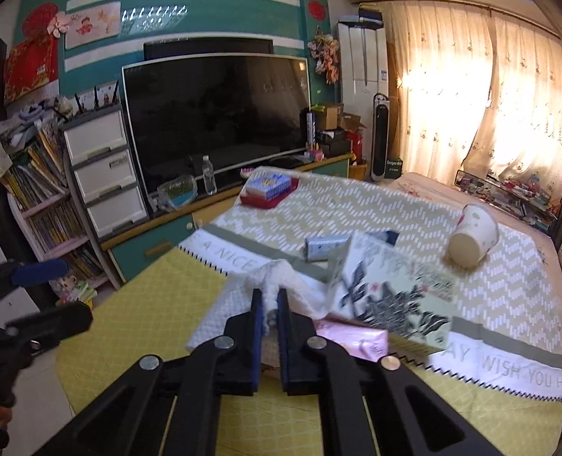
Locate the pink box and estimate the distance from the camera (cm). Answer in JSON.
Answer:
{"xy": [352, 338], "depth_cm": 14.8}

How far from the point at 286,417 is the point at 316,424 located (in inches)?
0.93

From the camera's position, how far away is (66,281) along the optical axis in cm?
93.7

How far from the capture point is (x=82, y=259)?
3.484ft

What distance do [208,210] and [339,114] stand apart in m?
1.510

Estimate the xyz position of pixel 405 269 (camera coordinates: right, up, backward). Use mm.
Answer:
(104, -33, -177)

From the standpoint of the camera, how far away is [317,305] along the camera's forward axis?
15.9 centimetres

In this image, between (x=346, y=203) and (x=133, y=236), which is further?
(x=133, y=236)

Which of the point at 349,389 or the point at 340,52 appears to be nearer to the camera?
the point at 349,389

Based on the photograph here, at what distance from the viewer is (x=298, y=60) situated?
1.626 m

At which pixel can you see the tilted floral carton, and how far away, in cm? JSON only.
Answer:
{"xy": [394, 290], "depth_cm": 17.0}

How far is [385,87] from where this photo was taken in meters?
2.007

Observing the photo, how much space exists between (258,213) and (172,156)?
3.941 feet

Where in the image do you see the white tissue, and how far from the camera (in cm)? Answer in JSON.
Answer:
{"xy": [271, 290], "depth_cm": 12.1}

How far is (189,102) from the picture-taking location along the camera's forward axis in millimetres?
1267

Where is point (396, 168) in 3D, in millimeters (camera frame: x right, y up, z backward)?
(1327, 683, -2436)

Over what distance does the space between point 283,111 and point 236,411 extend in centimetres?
197.0

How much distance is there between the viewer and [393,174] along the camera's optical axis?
7.929 feet

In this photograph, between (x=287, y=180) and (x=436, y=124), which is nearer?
(x=287, y=180)

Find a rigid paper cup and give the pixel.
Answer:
(474, 240)

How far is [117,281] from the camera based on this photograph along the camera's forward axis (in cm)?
117.1
